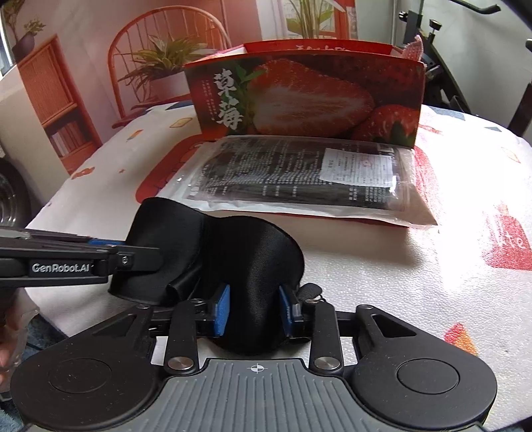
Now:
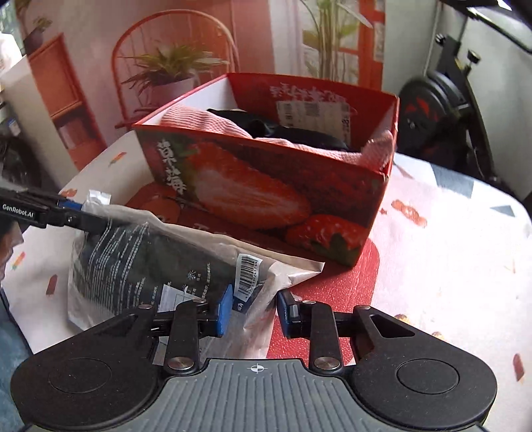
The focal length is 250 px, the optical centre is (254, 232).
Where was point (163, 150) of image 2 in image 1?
[221, 81]
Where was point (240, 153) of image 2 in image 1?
[310, 63]
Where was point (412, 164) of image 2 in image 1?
hidden
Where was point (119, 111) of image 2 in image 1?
[116, 110]
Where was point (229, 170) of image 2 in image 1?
[298, 82]
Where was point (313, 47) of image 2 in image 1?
[297, 32]
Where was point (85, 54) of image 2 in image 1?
[80, 54]
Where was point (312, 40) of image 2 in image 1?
[295, 26]
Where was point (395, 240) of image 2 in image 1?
[428, 143]
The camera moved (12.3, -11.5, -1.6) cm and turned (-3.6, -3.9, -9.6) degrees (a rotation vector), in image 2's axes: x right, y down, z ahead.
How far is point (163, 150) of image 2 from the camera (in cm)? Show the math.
Same point in image 1: (221, 81)
Lens distortion: too large to triangulate
Depth ≈ 28.4 cm
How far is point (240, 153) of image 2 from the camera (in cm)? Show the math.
Same point in image 1: (310, 63)
Lens distortion: too large to triangulate
Depth ≈ 22.2 cm
